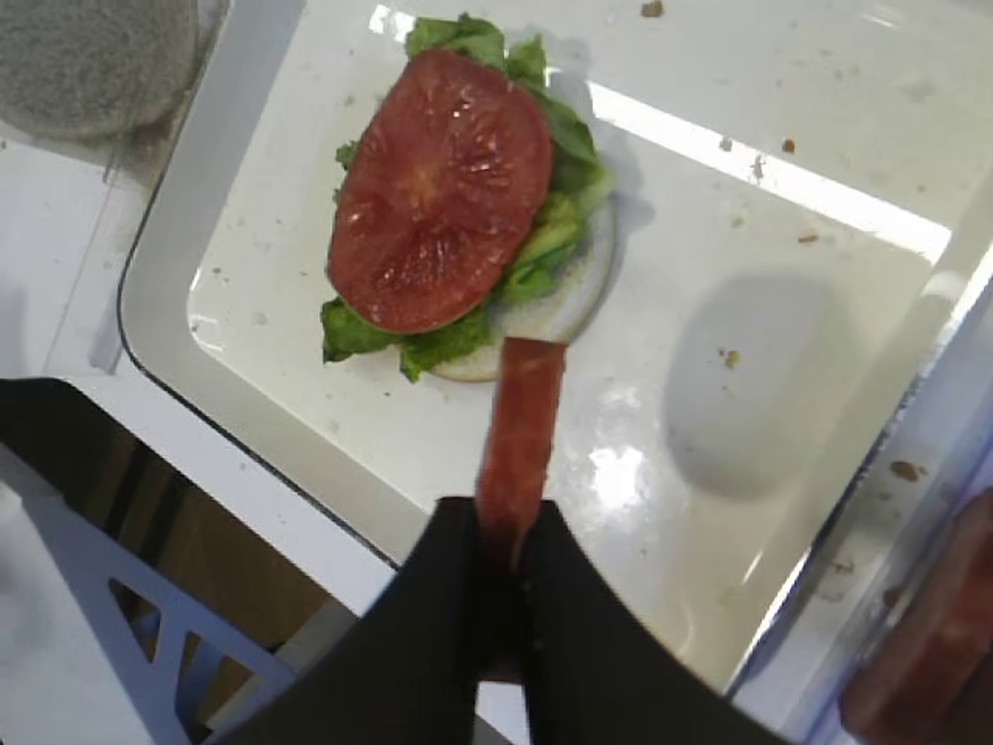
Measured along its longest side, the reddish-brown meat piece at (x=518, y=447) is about 3.1 cm.
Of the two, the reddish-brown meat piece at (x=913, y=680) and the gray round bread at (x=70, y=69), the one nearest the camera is the reddish-brown meat piece.
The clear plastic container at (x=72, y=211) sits 34.3 cm from the camera.
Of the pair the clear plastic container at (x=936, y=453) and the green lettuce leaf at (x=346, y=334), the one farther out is the green lettuce leaf.
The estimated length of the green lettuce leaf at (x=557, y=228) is 3.3 cm.
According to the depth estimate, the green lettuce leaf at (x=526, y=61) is 21.8 cm from the camera.
